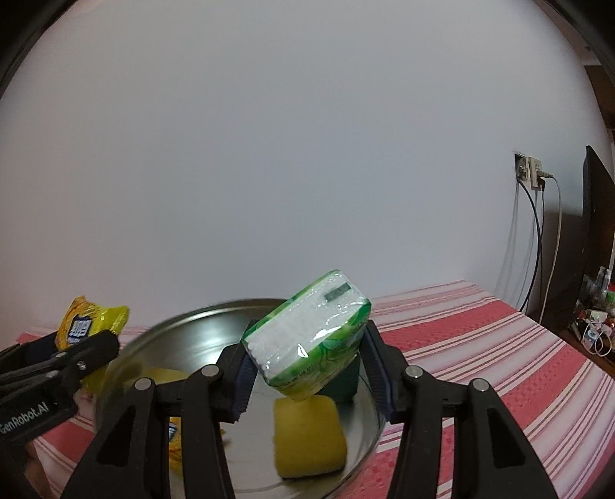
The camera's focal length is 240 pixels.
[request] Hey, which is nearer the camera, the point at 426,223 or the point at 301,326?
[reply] point at 301,326
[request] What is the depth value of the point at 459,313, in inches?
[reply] 12.6
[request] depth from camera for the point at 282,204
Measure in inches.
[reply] 13.7
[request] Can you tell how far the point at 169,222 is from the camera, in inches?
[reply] 12.9
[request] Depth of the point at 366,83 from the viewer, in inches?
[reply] 11.9
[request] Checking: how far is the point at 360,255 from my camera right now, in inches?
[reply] 15.4
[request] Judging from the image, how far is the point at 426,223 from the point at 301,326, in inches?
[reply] 15.3
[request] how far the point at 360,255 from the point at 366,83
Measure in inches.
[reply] 11.7
